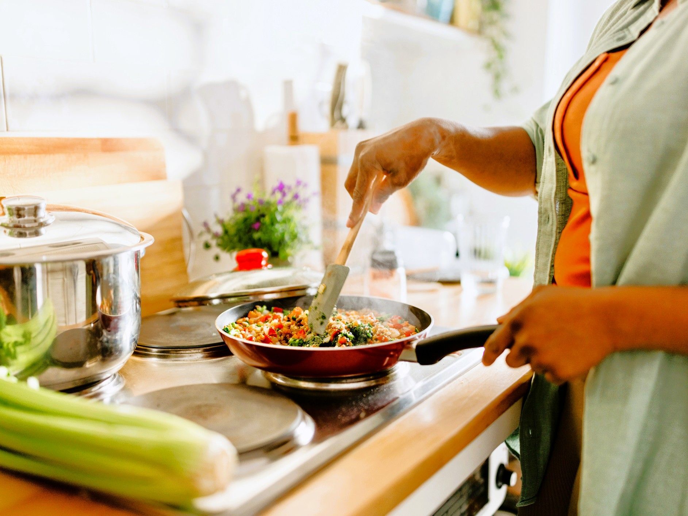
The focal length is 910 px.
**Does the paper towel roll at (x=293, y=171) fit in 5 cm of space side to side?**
No

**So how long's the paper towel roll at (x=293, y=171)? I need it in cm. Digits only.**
22

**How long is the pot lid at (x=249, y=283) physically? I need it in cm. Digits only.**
22

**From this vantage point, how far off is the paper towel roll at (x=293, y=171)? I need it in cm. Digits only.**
164

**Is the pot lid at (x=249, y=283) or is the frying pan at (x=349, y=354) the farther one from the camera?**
pot lid

